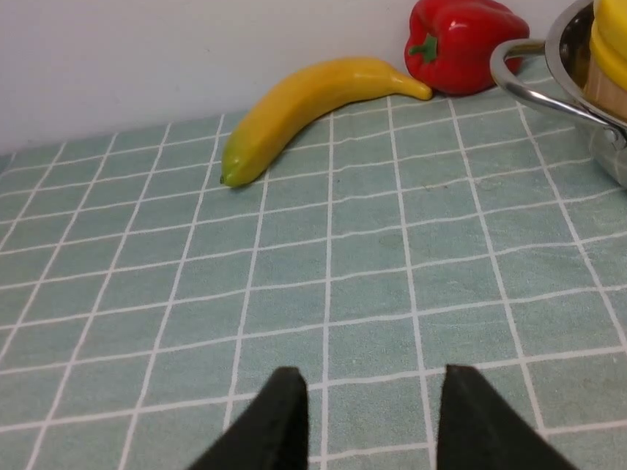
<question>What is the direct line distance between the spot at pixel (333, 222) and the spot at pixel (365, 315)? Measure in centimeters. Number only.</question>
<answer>8.7</answer>
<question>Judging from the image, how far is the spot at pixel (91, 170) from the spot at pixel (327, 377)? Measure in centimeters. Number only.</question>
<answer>30.2</answer>
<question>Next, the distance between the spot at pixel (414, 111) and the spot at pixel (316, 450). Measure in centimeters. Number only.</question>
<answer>29.7</answer>
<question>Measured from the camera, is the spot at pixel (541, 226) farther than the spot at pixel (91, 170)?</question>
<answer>No</answer>
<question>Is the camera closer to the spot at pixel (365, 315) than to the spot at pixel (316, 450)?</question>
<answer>No</answer>
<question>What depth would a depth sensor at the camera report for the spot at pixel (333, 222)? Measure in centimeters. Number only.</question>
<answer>41.6</answer>
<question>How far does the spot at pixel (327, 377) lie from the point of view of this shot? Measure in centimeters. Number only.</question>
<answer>31.9</answer>
